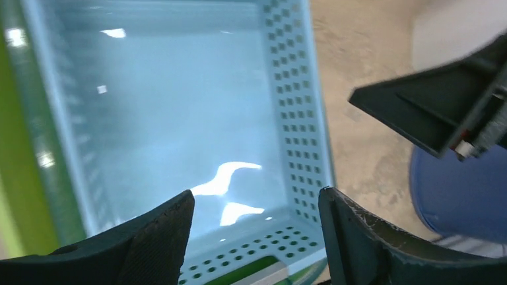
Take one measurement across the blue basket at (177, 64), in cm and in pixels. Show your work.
Physical size ≈ 21.5 cm
Opposite edges: (64, 152), (324, 115)
Size in the image = √((324 - 64)² + (152 - 115)²) = 263 px
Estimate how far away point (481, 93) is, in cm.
17.4
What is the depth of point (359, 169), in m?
0.454
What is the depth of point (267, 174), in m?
0.352
